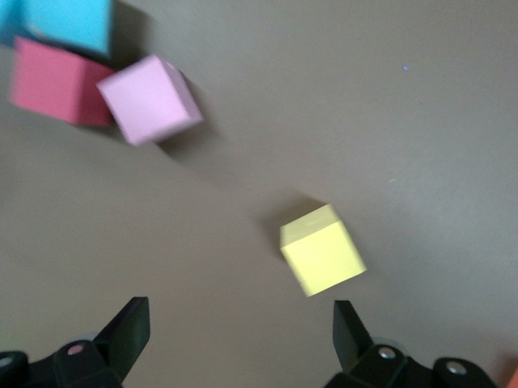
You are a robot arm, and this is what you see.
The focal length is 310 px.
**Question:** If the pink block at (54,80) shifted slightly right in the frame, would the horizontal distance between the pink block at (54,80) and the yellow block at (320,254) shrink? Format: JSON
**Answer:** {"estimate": "yes"}

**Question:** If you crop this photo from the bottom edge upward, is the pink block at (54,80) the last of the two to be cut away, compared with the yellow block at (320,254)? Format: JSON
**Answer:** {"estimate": "yes"}

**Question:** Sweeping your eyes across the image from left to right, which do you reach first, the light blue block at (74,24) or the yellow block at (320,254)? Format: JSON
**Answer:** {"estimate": "the light blue block"}

